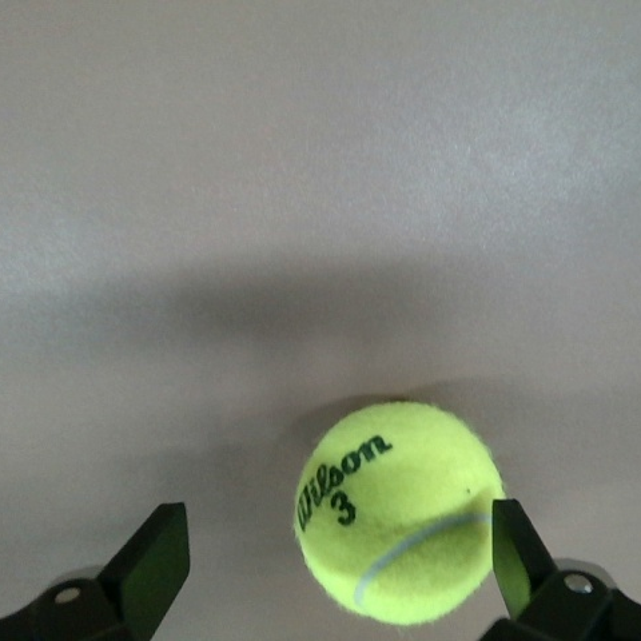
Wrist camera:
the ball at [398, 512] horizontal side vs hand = right
